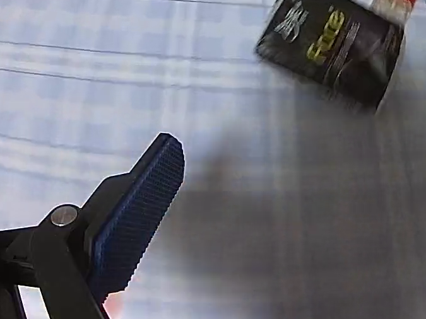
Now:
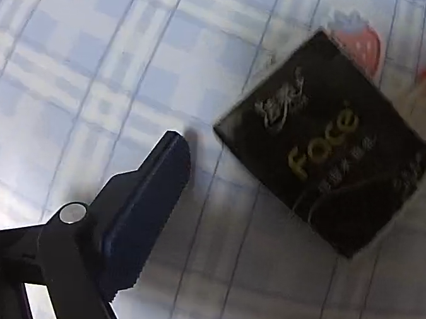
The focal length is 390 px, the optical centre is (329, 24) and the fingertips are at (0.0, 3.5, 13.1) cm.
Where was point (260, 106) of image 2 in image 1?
[279, 27]
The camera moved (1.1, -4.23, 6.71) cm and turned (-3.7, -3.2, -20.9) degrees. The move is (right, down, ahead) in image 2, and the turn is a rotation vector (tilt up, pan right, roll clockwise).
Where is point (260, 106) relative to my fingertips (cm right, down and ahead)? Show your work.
In image 1: (279, 27)
Lens distortion: small
Corrected for the turn = (279, 27) rotated by (3.7, 3.2, 20.9) degrees = (307, -12)
Parallax in y = -12 - 106 = -118 px
Pixels from centre = -12 - 24 = -36 px
Depth = (focal length * move down - pixels from centre * move ahead) / parallax = (390 * (-4.23) - (-36) * 6.71) / (-118) = (-1649.7 - (-241.56)) / (-118) = -1408.14 / (-118) = 11.9 cm
Right of the camera = (x - centre x) * depth / focal length = (260 - 329) * 11.9 / 390 = -2.1 cm
Down from the camera = (y - centre y) * depth / focal length = (106 - 24) * 11.9 / 390 = 2.5 cm
Offset = (right, down, depth) - fingertips = (-2.1, 2.5, 11.9) - (0.0, 3.5, 13.1) = (-2.1, -1.0, -1.2) cm
Would the fingertips close on that exact spot? maybe
